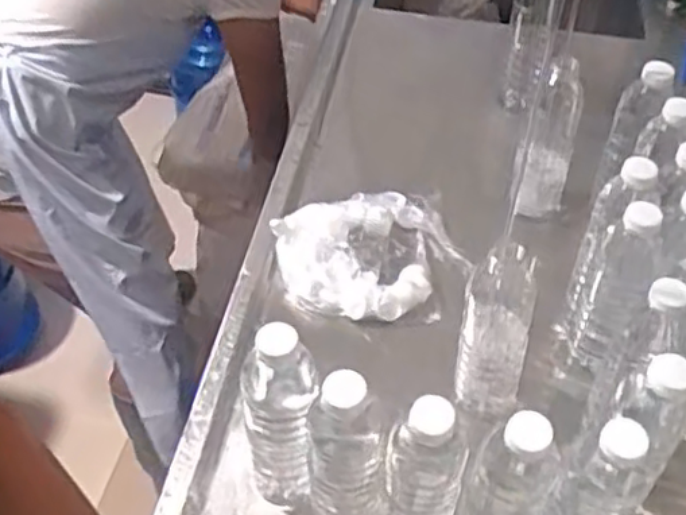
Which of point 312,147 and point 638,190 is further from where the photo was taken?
point 312,147

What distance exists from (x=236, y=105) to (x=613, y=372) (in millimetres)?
1279

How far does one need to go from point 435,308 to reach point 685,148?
0.959ft

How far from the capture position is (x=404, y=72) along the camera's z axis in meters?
1.19

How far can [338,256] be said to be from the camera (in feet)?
2.91

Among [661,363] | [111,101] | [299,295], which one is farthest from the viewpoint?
[111,101]

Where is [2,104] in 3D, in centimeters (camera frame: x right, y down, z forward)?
(-45.3, -20.4, 111.4)

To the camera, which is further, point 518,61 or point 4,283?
point 4,283

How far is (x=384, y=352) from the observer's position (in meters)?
0.87

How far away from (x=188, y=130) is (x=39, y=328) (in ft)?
1.78

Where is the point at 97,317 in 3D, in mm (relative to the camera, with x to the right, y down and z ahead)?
(-378, 93, 1288)

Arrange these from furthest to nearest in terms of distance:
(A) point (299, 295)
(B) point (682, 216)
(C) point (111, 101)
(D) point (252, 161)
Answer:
(D) point (252, 161)
(C) point (111, 101)
(A) point (299, 295)
(B) point (682, 216)

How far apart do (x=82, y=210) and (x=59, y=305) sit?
25.40 inches

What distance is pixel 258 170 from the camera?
1.48 m

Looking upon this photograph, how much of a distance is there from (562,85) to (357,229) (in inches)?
10.67

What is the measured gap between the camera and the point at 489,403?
776mm

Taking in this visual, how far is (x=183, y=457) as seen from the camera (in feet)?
2.48

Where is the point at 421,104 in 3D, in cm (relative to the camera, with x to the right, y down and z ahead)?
(11.1, -21.6, 116.1)

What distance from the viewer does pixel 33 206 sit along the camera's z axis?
1163mm

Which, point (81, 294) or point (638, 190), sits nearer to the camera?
point (638, 190)

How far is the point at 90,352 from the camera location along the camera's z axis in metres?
1.86

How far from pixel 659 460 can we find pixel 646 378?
0.10 metres

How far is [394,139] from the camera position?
3.831 feet
